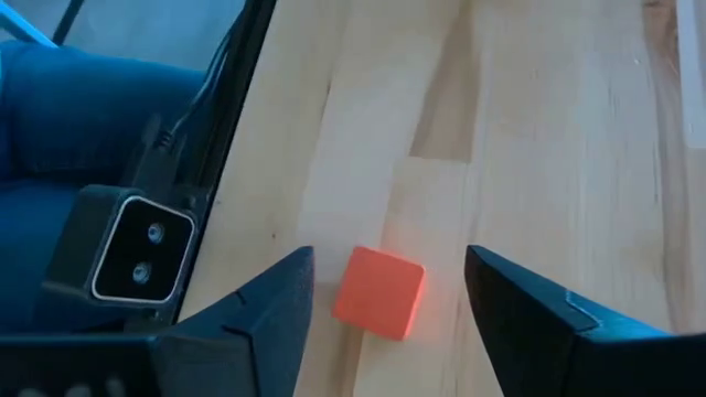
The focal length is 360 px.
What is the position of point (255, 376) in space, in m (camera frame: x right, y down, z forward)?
(-0.018, 0.031, 0.061)

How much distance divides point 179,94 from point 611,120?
0.37 m

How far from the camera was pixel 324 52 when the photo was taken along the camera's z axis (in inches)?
8.36

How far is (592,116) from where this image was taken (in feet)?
0.57

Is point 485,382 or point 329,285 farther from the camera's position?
point 329,285

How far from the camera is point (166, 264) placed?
0.16 metres

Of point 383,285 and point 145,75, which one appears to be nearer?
point 383,285

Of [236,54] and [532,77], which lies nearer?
[532,77]

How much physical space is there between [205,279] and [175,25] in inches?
57.50

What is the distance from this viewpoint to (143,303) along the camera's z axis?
153 mm

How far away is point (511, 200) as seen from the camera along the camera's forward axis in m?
0.17

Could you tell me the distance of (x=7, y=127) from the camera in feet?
1.09

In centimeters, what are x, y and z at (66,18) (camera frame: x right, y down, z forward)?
(-120.0, -73.8, 144.9)

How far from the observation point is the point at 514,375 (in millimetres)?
79

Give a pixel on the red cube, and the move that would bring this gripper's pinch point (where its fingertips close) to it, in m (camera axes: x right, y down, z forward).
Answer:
[381,291], offset (-0.003, 0.017, 0.027)

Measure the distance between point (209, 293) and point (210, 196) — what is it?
0.05 m

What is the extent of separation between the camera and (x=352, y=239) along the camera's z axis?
0.17 metres
